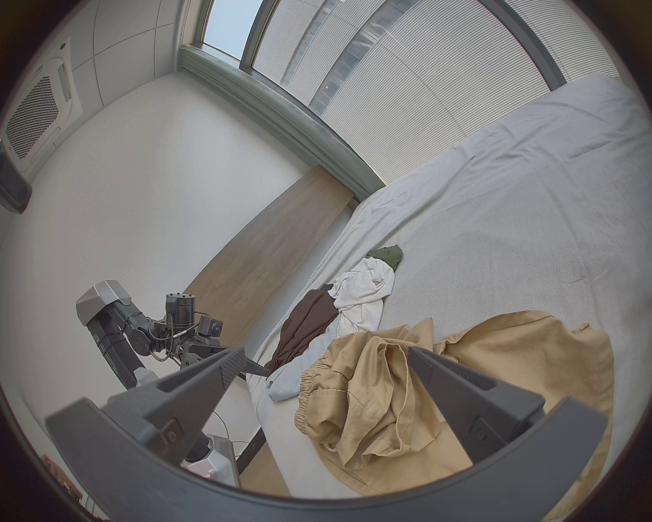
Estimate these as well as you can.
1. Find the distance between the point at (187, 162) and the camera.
90 centimetres
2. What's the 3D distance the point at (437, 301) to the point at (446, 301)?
2 centimetres
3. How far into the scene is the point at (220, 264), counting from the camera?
86 centimetres
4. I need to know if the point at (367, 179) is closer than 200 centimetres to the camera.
Yes
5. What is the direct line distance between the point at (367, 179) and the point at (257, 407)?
145 centimetres
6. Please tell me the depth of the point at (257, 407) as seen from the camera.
47 centimetres
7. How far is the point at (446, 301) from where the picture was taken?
27 centimetres
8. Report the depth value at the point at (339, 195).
132 centimetres
